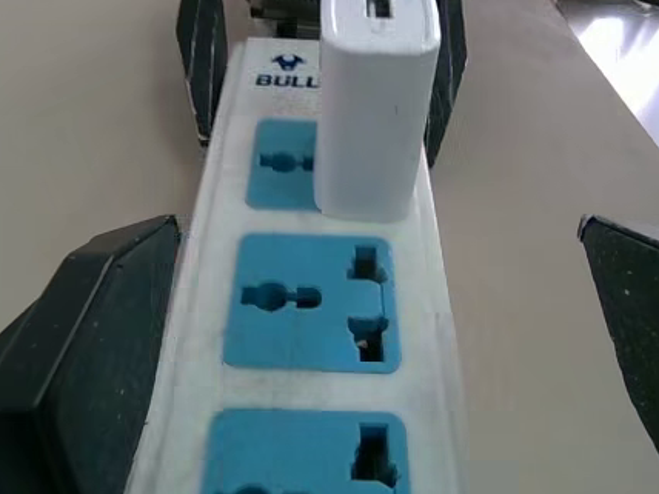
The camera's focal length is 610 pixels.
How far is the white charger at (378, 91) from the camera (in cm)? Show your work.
Actual size ≈ 2.0 cm
Edges: (320, 89), (430, 93)
Size in the image = √((430 − 320)² + (93 − 89)²) = 110 px
Distance from the camera = focal length × actual size ÷ size in the image = 610 × 2.0 ÷ 110 = 11.1 cm
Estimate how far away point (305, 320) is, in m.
0.115
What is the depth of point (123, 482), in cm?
8.2
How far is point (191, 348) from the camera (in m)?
0.109
